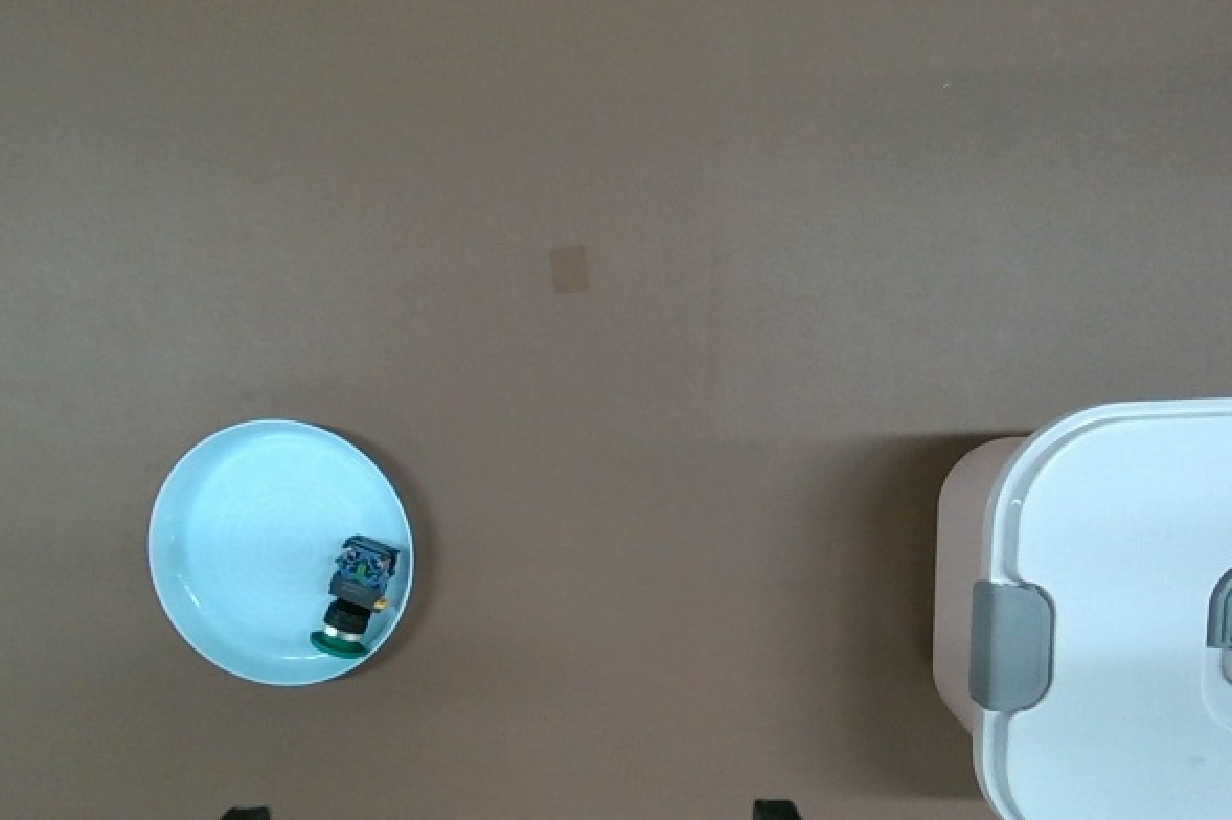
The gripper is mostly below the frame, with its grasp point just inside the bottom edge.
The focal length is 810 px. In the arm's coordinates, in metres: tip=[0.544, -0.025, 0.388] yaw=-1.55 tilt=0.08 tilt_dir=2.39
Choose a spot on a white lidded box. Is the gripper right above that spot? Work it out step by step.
White lidded box: pixel (1128, 630)
Where the gripper would land: (586, 517)
Error right in the image ≈ 0.274 m
Error up in the image ≈ -0.036 m
Image right, in the arm's axes = (cos(yaw), sin(yaw)) = (cos(-1.55), sin(-1.55)) = (0.021, -1.000)
Image up, in the arm's axes = (-sin(yaw), cos(yaw)) = (1.000, 0.021)
Move = error right × image right + error up × image up = 0.274 × (0.021, -1.000) + (-0.036) × (1.000, 0.021) = (-0.030, -0.275) m
New position = tip + move = (0.544, -0.025) + (-0.030, -0.275) = (0.514, -0.300) m
Length of the move = √((-0.030)² + (-0.275)²) = 0.277 m
Lined up (within 0.02 m)? 0.277 ≥ 0.02, so no
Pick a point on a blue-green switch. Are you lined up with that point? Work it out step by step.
Blue-green switch: pixel (356, 597)
Where the gripper would land: (586, 517)
Error right in the image ≈ -0.153 m
Error up in the image ≈ -0.046 m
Image right, in the arm's axes = (cos(yaw), sin(yaw)) = (cos(-1.55), sin(-1.55)) = (0.021, -1.000)
Image up, in the arm's axes = (-sin(yaw), cos(yaw)) = (1.000, 0.021)
Move = error right × image right + error up × image up = -0.153 × (0.021, -1.000) + (-0.046) × (1.000, 0.021) = (-0.049, 0.152) m
New position = tip + move = (0.544, -0.025) + (-0.049, 0.152) = (0.495, 0.127) m
Length of the move = √((-0.049)² + 0.152²) = 0.160 m
Lined up (within 0.02 m)? 0.160 ≥ 0.02, so no
